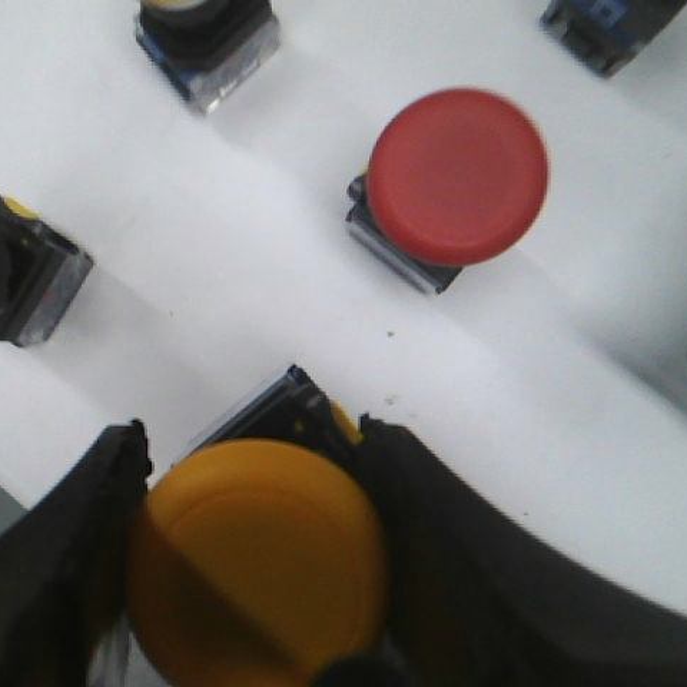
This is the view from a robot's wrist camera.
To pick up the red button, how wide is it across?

1.5 inches

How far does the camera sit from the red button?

6.1 inches

